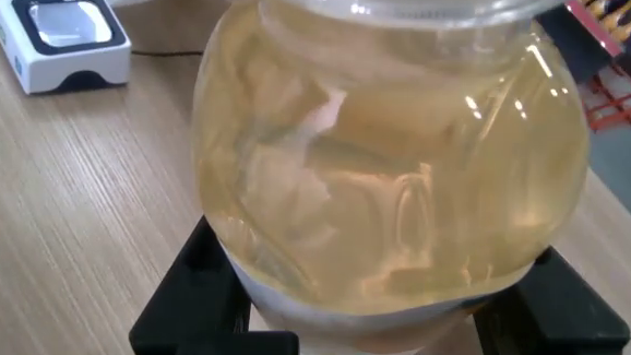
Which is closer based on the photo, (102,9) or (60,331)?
(60,331)

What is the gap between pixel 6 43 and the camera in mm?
397

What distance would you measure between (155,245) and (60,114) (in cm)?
18.9

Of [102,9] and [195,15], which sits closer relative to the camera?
[102,9]

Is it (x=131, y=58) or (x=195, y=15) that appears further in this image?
(x=195, y=15)

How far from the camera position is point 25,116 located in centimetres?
39.0

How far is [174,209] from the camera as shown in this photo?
0.42 metres

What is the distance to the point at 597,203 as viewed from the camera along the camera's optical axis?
0.38 meters

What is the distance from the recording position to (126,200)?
1.306 ft

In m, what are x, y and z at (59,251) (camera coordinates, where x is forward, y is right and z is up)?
(0.342, -0.245, -0.071)

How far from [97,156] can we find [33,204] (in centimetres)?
8.1

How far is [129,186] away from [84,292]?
122 millimetres

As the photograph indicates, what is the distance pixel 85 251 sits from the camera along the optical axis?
0.35 meters

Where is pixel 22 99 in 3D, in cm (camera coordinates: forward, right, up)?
(39.7, -32.4, 8.6)

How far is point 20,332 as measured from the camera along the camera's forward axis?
0.30m

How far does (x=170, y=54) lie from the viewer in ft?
1.77

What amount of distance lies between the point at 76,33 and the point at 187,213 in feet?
0.78
